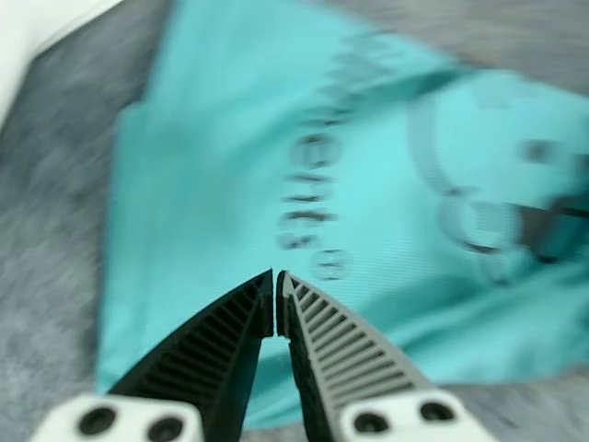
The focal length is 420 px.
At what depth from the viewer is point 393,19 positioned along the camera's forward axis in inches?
6.71

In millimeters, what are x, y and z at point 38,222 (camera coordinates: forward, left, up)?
(158, 94, -2)

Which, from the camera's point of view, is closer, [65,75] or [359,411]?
[359,411]

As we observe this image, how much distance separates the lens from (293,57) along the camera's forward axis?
0.557ft

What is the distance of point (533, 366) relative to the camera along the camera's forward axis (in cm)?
17.9

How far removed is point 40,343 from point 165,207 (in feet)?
0.227

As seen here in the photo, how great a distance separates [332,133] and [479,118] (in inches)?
2.39

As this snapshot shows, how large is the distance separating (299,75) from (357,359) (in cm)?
12.1

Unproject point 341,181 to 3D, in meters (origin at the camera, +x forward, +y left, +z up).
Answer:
(0.172, -0.022, 0.014)

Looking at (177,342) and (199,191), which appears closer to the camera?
(177,342)

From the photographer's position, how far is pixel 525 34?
0.559 ft

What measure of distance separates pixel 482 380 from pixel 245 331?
0.407 feet

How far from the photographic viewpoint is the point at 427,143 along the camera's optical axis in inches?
6.83

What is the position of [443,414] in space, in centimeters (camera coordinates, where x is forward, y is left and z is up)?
(7.4, -2.7, -3.5)

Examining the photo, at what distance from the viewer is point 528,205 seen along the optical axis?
0.585 feet

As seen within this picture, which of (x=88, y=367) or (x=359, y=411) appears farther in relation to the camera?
(x=88, y=367)

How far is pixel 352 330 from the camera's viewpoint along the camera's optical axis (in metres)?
0.098

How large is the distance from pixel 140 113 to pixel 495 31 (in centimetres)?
14.6

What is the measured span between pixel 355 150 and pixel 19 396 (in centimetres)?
16.1

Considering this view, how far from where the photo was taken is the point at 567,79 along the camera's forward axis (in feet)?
0.555

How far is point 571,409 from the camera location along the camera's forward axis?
0.185 m
